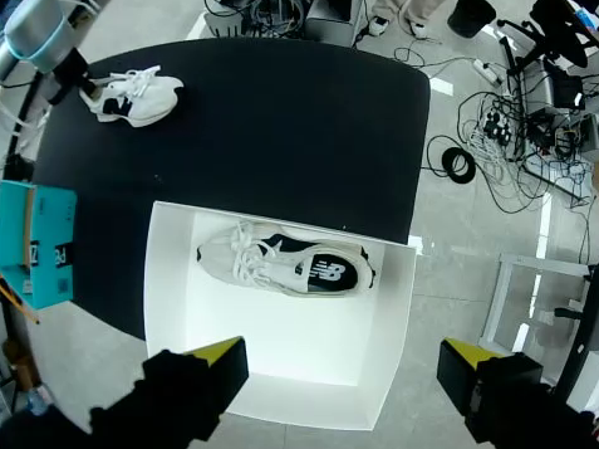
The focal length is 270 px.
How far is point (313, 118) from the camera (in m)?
0.45
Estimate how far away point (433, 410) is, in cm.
136.5
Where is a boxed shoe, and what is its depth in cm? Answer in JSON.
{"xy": [290, 263], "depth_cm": 37.0}
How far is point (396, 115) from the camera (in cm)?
46.3
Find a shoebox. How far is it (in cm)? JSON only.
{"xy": [309, 362], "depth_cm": 48.0}
